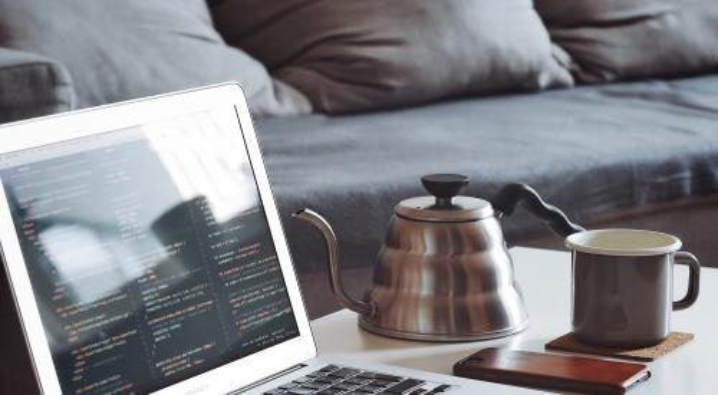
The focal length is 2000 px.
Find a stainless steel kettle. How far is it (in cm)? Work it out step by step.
Position in the image: (444, 266)
Edges: (338, 298), (582, 229)
Apparent size = sqrt((582 - 338)^2 + (298 - 229)^2) = 254 px
Physical size: about 21.2 cm
Distance = focal length * physical size / apparent size = 2000 * 21.2 / 254 = 166.9 cm
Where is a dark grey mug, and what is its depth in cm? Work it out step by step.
Position in the image: (626, 286)
Edges: (573, 328), (679, 244)
Apparent size = sqrt((679 - 573)^2 + (328 - 244)^2) = 135 px
Physical size: about 10.9 cm
Distance = focal length * physical size / apparent size = 2000 * 10.9 / 135 = 161.5 cm
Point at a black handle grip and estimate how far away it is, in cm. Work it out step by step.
Position in the image: (533, 207)
Edges: (499, 191), (583, 230)
Apparent size = sqrt((583 - 499)^2 + (230 - 191)^2) = 93 px
Physical size: about 8.1 cm
Distance = focal length * physical size / apparent size = 2000 * 8.1 / 93 = 174.2 cm
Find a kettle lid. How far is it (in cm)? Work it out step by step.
Position in the image: (444, 201)
Edges: (401, 201), (490, 203)
Apparent size = sqrt((490 - 401)^2 + (203 - 201)^2) = 89 px
Physical size: about 7.5 cm
Distance = focal length * physical size / apparent size = 2000 * 7.5 / 89 = 168.5 cm
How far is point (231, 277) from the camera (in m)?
1.55
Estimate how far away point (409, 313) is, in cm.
167.2
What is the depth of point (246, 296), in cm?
155.9
